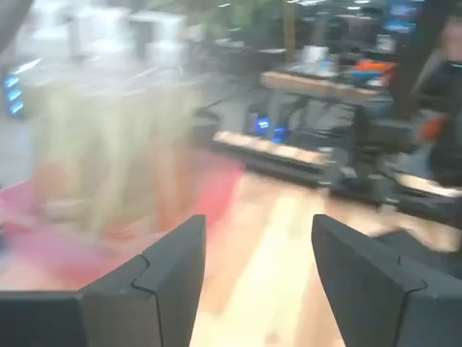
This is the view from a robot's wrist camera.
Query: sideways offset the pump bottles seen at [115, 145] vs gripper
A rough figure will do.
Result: left by 0.11m
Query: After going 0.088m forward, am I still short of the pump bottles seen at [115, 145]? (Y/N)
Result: Y
